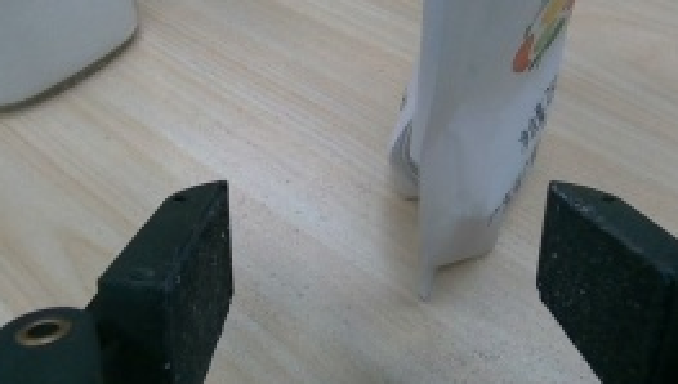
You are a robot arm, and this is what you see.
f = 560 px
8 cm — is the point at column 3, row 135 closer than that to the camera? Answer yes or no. no
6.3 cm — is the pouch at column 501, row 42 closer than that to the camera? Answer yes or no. no
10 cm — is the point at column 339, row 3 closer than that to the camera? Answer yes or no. no
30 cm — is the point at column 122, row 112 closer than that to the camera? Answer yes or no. yes
